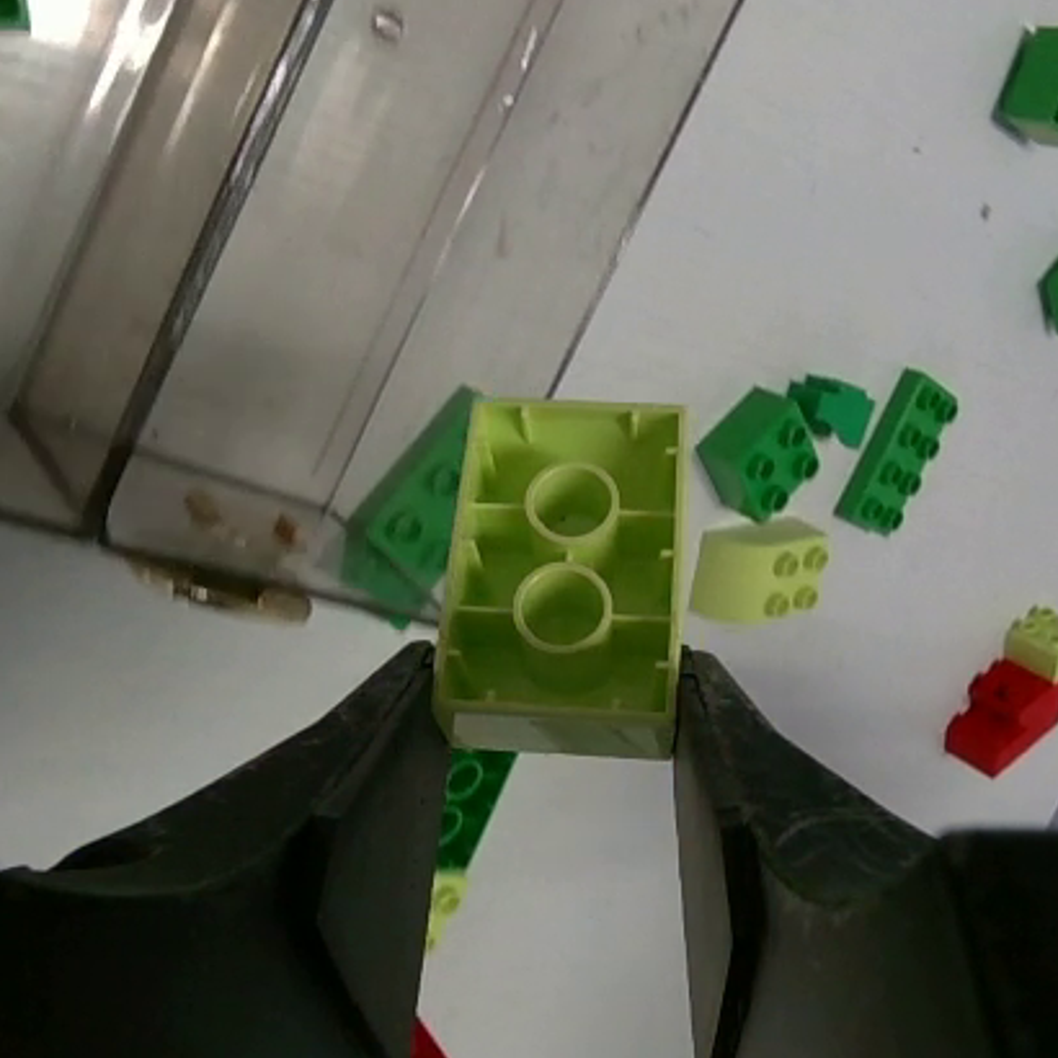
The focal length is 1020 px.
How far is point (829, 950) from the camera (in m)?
0.05
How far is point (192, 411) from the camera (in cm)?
23.0
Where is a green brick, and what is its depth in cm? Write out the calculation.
Pixel: (757, 455)
Opposite edges: (719, 498), (802, 415)
Apparent span = √((802 − 719)² + (498 − 415)²) = 117 px
Physical span ≈ 3.9 cm
Distance = focal length × physical span / apparent span = 1020 × 3.9 / 117 = 34.0 cm
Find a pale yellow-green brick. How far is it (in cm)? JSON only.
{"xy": [1048, 643], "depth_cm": 54.1}
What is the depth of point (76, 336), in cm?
20.8
